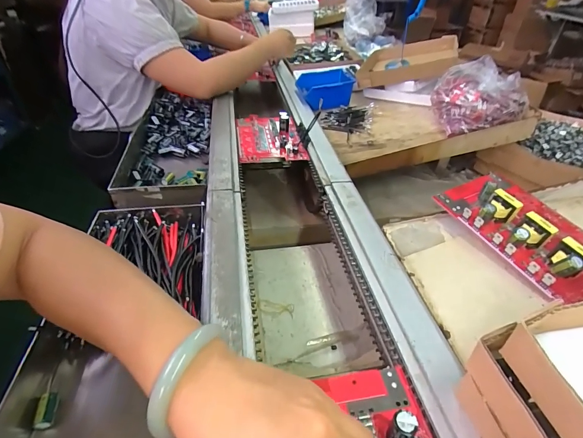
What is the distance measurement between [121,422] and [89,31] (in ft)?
2.829

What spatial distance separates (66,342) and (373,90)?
0.795 meters

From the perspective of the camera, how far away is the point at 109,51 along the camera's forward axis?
0.808 m

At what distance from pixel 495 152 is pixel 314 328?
0.560 metres

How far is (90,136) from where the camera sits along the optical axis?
97.5cm

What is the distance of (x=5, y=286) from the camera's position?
263 mm

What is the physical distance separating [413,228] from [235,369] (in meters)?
0.329

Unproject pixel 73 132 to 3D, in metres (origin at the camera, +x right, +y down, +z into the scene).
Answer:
(-0.644, -0.256, 0.979)

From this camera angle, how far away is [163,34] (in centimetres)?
79.1

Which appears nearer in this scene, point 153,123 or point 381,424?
point 381,424

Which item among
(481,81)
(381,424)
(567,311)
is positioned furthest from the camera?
(481,81)

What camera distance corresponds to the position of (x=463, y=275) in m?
0.382

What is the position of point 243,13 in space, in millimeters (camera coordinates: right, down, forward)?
(-282, -1195, 1936)

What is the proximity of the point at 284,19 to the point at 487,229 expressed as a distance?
1529 millimetres

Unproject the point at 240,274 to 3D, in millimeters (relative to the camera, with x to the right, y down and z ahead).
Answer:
(-58, 63, 377)

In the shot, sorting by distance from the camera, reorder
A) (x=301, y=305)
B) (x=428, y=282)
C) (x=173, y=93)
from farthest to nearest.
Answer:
(x=173, y=93) > (x=301, y=305) > (x=428, y=282)

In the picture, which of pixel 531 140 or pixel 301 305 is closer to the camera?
pixel 301 305

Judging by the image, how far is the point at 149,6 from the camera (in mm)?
798

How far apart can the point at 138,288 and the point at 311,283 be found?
307mm

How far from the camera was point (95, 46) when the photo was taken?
0.821 m

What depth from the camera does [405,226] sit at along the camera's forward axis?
17.84 inches

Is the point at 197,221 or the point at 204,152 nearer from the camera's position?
the point at 197,221

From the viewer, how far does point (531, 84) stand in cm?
135.1
